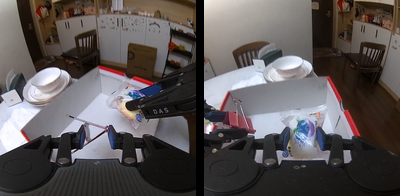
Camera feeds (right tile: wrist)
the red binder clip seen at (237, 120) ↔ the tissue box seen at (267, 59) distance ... 42 cm
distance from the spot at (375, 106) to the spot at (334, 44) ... 218 cm
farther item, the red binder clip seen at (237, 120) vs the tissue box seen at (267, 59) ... the tissue box
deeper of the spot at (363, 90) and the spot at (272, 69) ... the spot at (363, 90)
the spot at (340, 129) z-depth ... 22 cm
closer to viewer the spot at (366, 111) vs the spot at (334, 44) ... the spot at (366, 111)
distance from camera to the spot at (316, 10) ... 212 cm
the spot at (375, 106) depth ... 128 cm
